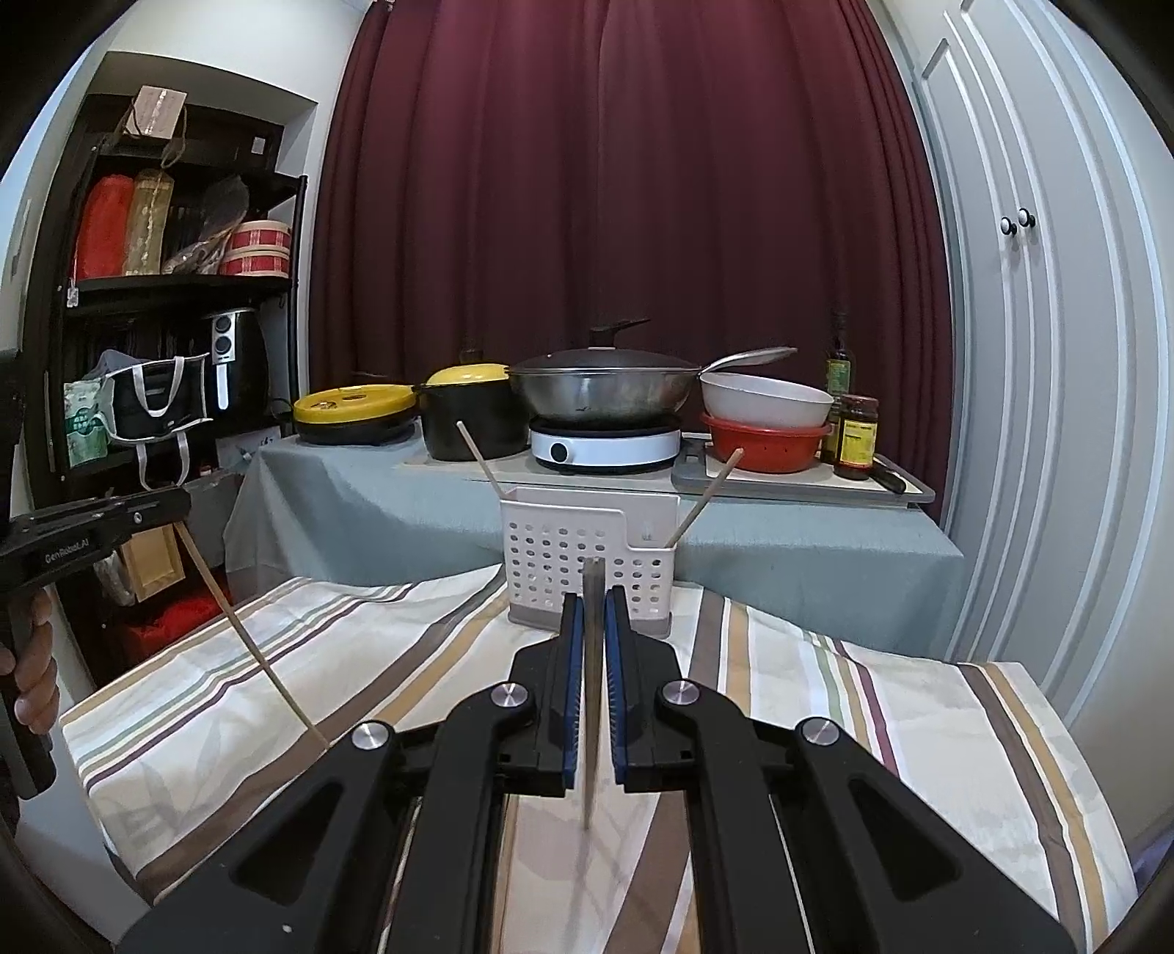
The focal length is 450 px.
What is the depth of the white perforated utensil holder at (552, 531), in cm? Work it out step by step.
True size ~ 18.2 cm
Edge pixels: (505, 555), (673, 565)
Size in pixels = sqrt((673 - 505)**2 + (565 - 555)**2) = 168 px
Distance from the camera = focal length * true size / size in pixels = 450 * 18.2 / 168 = 48.8 cm
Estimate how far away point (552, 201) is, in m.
0.994
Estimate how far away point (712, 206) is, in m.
0.897
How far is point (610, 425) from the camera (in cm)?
66.5
